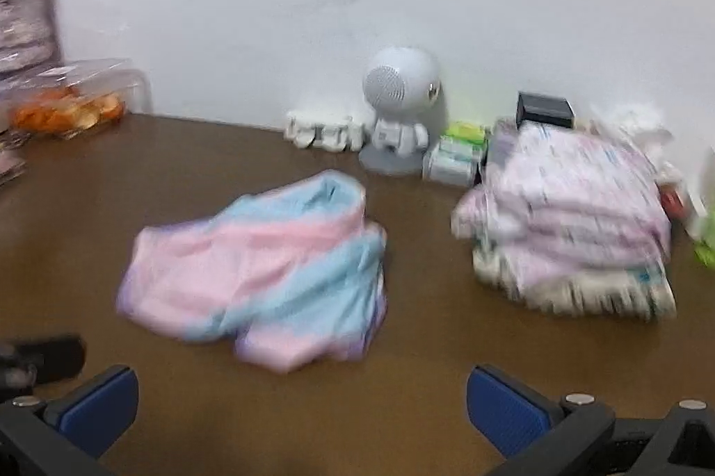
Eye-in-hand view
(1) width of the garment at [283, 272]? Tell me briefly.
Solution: Width-wise, the garment at [283, 272] comes in at 178 mm.
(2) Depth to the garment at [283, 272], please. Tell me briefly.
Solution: The distance from the camera to the garment at [283, 272] is 348 mm.
